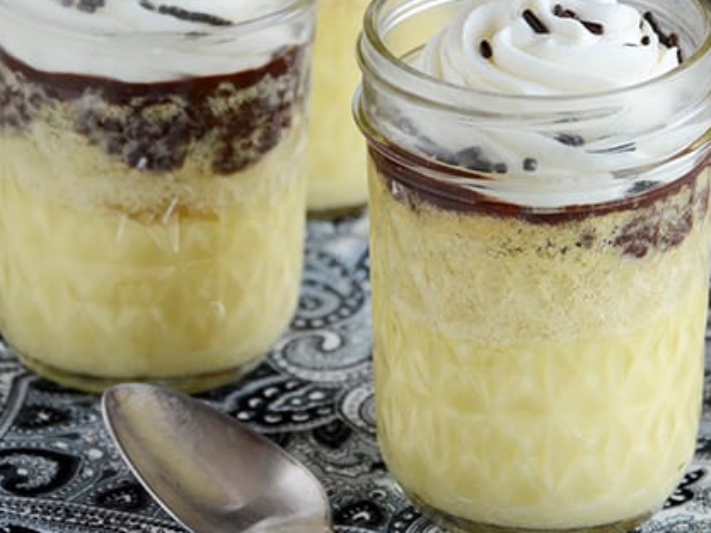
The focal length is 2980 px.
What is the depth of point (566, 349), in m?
0.56
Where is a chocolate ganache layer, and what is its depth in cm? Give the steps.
Location: (636, 208)
Edge pixels: (381, 184), (705, 215)
Apparent span = √((705 − 381)² + (215 − 184)²) = 325 px
True span ≈ 6.1 cm
Depth = focal length × true span ÷ apparent span = 2980 × 6.1 ÷ 325 = 55.9 cm
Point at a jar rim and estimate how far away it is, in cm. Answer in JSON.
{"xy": [548, 101], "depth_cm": 53.6}
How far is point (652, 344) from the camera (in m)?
0.57
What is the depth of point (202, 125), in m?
0.60
